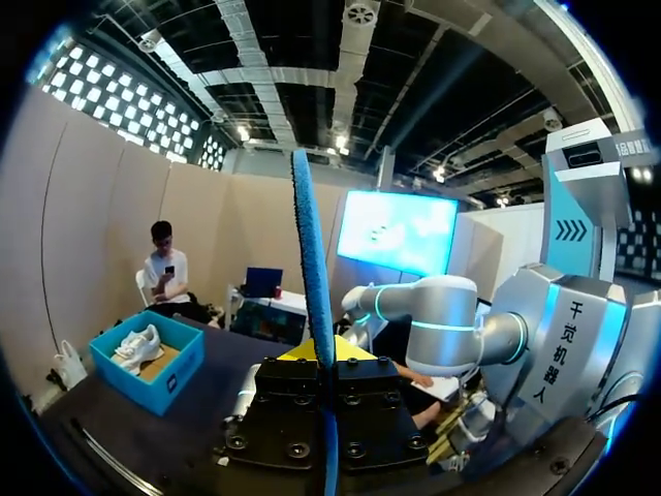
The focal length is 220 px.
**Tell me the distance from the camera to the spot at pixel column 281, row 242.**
Roughly 7.9 feet.

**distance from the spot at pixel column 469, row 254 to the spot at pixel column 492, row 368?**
7.0 feet or so.

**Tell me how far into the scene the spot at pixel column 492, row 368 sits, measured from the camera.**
I'd say 1.3 feet.

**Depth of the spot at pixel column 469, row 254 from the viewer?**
7.0 feet from the camera.

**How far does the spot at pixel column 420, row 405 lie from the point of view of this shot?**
About 3.1 feet.

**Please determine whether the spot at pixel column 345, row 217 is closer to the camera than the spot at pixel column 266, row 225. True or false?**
True.

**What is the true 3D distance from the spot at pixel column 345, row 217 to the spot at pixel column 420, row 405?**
Just about 5.7 feet.

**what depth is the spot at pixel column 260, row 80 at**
Its depth is about 11.1 feet.

